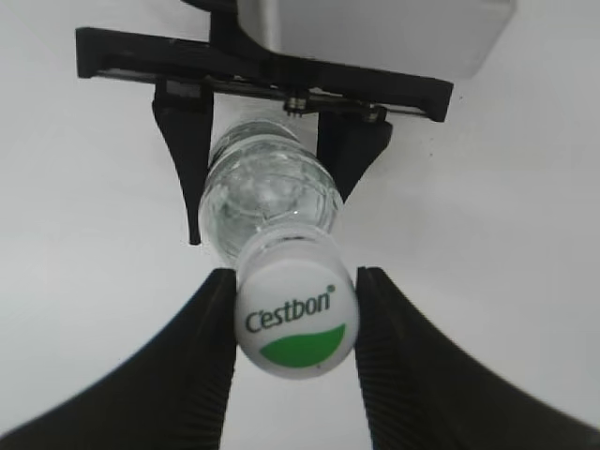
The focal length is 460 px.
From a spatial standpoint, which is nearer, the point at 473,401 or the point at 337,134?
the point at 473,401

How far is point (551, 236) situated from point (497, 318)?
7.8 cm

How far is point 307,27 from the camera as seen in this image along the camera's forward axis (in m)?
0.13

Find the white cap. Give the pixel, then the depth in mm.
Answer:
[295,318], 113 mm

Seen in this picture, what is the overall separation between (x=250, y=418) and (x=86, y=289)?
16.0cm

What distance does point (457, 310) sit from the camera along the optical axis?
37.0 cm

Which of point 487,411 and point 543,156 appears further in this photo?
point 543,156

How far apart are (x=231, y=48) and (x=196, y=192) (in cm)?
6.6

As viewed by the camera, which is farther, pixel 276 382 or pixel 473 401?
pixel 276 382

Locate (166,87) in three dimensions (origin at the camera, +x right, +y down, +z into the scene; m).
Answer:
(-0.061, -0.054, 0.206)

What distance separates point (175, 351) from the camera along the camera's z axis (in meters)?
0.08

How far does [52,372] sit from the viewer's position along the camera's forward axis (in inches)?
12.65

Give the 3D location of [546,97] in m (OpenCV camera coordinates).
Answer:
(0.173, -0.079, 0.329)

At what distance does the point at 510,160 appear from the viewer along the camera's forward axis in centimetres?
33.9

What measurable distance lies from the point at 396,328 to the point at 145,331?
0.28 metres

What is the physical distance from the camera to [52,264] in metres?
0.30

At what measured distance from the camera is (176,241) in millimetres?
313

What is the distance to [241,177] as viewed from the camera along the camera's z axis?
184 mm
